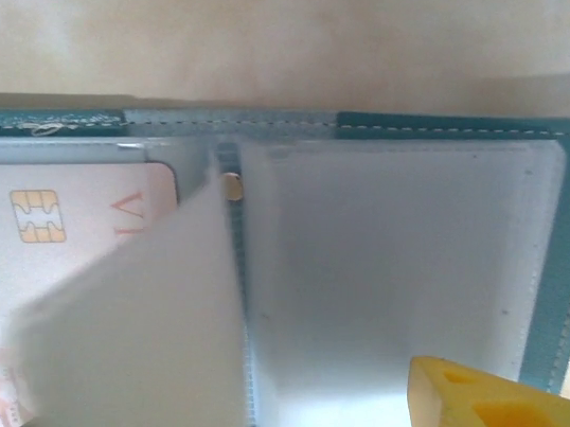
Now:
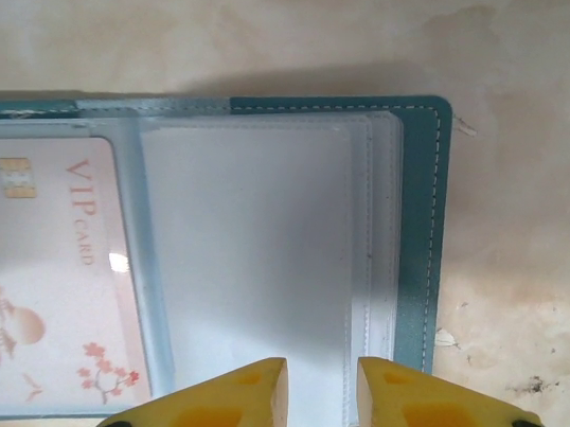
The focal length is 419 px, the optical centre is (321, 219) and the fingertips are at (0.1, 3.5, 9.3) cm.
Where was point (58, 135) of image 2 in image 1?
[99, 159]
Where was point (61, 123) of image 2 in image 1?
[103, 143]
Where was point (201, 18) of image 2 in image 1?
out of view
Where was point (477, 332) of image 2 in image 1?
out of view
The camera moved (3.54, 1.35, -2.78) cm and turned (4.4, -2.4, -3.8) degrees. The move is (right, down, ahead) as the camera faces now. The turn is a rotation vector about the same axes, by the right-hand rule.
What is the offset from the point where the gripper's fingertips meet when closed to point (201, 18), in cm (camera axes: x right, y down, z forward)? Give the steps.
In image 1: out of view, so can't triangulate
Estimated depth ≈ 11.0 cm
Right of the camera = (x − centre x) × depth ÷ focal length = (201 − 321) × 11.0 ÷ 419 = -3.2 cm
Down from the camera = (y − centre y) × depth ÷ focal length = (18 − 219) × 11.0 ÷ 419 = -5.3 cm
Offset = (right, down, depth) − fingertips = (-3.2, -5.3, 11.0) − (0.1, 3.5, 9.3) = (-3.3, -8.8, 1.7) cm
Is that point where the fingertips would close? no
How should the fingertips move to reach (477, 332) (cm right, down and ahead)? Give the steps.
In image 1: out of view, so can't triangulate
Estimated depth ≈ 14.0 cm
Right of the camera = (x − centre x) × depth ÷ focal length = (477 − 321) × 14.0 ÷ 419 = 5.2 cm
Down from the camera = (y − centre y) × depth ÷ focal length = (332 − 219) × 14.0 ÷ 419 = 3.8 cm
Offset = (right, down, depth) − fingertips = (5.2, 3.8, 14.0) − (0.1, 3.5, 9.3) = (5.1, 0.3, 4.7) cm
Is that point where the fingertips would close? no
